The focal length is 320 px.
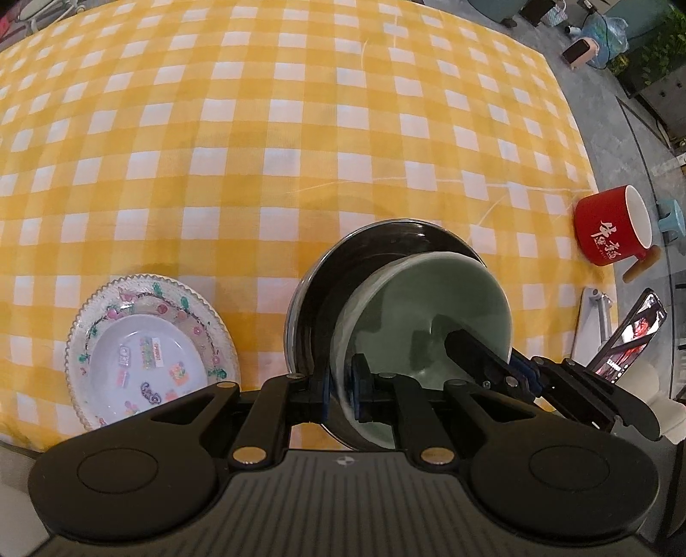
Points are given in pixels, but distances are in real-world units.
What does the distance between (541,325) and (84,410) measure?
419mm

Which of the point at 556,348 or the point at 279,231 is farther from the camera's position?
the point at 556,348

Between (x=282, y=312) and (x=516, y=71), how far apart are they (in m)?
0.466

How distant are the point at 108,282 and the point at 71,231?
0.064 m

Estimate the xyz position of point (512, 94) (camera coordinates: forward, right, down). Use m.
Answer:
(0.328, 0.225, -0.256)

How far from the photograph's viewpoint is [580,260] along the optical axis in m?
0.311

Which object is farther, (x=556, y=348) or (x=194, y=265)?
(x=556, y=348)

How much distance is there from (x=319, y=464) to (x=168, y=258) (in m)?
0.207

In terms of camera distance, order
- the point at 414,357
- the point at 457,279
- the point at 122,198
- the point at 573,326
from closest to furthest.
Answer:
1. the point at 457,279
2. the point at 414,357
3. the point at 122,198
4. the point at 573,326

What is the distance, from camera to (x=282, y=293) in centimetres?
23.0

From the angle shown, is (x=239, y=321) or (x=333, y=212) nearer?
(x=239, y=321)

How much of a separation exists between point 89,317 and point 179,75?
23.4 centimetres

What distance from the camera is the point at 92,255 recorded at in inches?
7.72

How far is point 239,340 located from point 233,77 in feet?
0.779

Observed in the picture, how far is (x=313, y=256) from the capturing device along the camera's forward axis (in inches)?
9.41

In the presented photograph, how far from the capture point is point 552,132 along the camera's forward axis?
336 mm

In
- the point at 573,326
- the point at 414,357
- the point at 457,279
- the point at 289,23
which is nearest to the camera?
the point at 457,279

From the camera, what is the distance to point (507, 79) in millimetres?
332

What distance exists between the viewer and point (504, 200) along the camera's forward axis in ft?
0.957

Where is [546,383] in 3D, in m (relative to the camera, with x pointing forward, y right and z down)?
(0.138, 0.106, 0.051)

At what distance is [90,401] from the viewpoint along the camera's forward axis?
0.170m

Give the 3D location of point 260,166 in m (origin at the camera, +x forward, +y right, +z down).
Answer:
(0.237, -0.067, -0.096)

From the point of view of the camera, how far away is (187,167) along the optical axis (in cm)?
22.3
